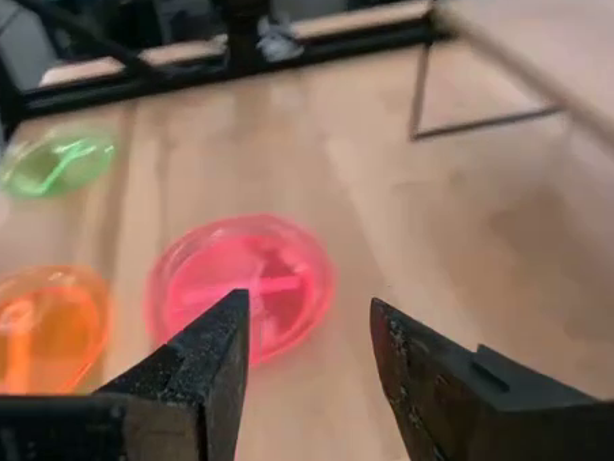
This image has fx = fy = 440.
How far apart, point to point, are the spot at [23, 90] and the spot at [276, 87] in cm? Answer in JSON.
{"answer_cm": 38.4}
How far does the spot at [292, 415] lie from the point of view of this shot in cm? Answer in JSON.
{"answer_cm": 29.2}
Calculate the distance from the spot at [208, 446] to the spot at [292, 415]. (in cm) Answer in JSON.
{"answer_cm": 24.4}
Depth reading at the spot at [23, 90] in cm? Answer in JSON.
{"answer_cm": 62.3}
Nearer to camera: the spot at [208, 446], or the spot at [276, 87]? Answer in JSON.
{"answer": "spot at [208, 446]"}
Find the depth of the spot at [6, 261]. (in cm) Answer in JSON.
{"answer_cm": 40.3}
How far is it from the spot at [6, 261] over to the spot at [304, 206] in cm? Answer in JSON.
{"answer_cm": 30.0}
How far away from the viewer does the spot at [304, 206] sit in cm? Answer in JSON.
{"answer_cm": 44.0}
